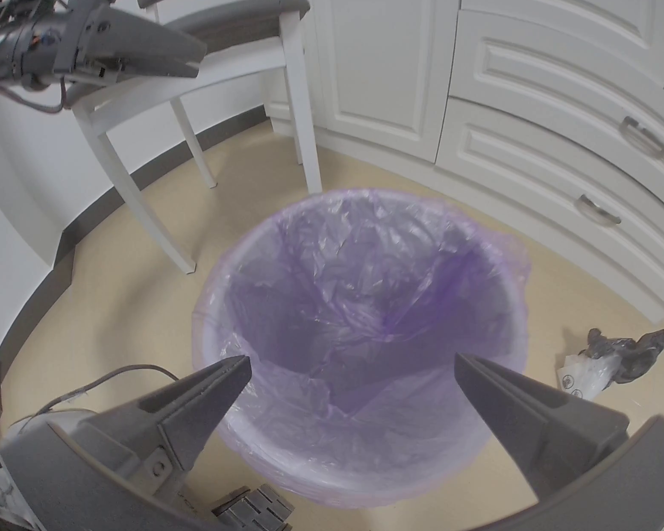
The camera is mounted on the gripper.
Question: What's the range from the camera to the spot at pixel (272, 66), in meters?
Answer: 0.219

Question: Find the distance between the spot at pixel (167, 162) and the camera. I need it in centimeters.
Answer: 82.1

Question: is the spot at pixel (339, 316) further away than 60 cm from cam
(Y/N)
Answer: N

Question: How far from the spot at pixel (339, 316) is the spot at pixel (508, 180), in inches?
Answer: 18.8

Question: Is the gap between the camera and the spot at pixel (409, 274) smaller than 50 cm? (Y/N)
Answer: Y

